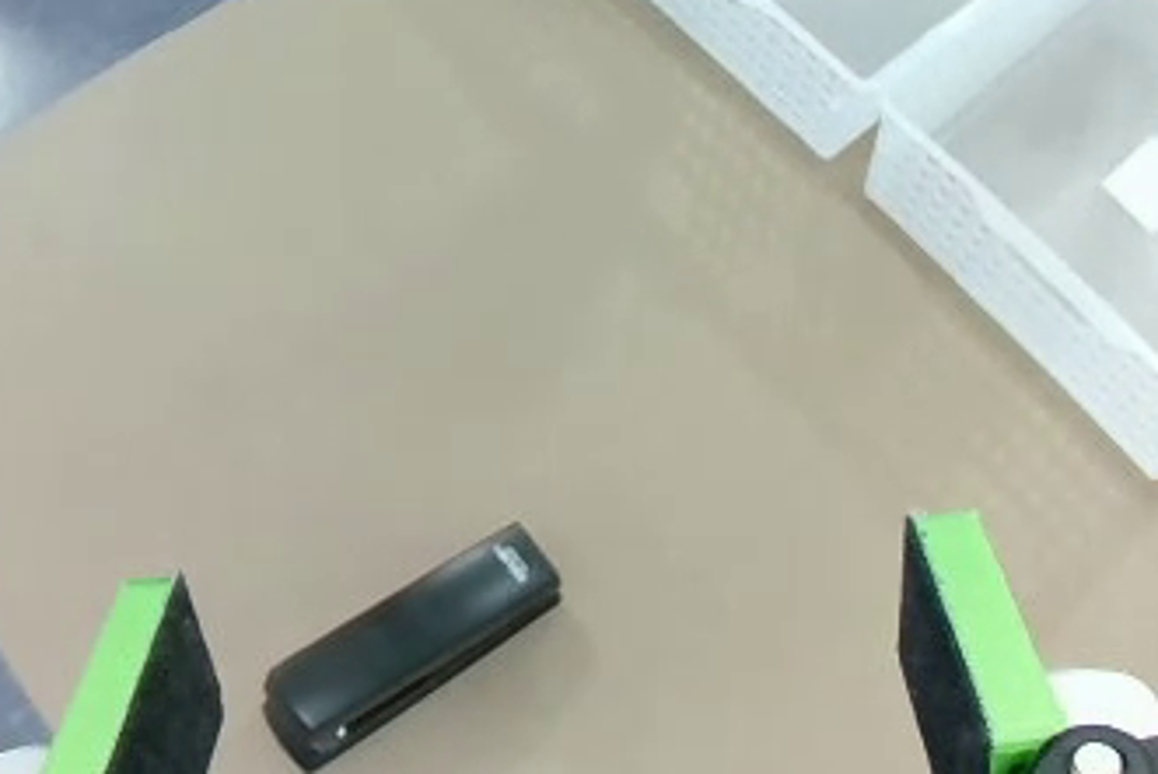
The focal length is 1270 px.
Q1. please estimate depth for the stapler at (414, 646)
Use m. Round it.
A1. 0.43 m

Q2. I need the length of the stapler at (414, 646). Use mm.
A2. 117 mm

